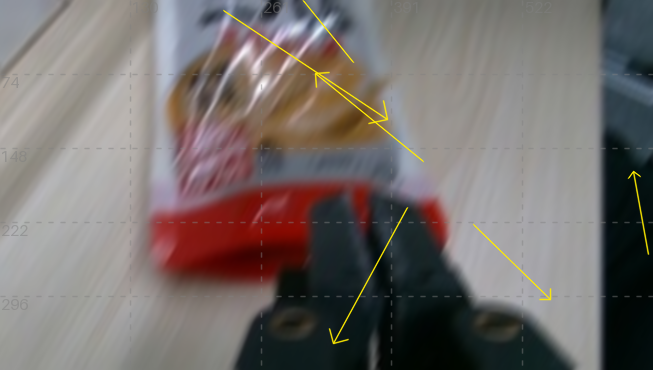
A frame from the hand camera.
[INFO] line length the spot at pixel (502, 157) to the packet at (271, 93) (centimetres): 9.5
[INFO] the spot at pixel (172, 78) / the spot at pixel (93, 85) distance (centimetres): 2.8
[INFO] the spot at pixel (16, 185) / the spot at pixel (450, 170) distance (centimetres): 14.7
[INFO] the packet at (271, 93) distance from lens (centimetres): 18.4
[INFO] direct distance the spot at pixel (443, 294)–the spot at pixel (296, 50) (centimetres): 14.5
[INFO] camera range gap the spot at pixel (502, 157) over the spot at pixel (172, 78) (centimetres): 2.9
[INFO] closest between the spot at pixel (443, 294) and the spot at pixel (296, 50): spot at pixel (443, 294)
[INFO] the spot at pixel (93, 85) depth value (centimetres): 18.6
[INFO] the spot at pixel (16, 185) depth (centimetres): 16.1
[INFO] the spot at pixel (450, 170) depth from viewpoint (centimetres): 20.4
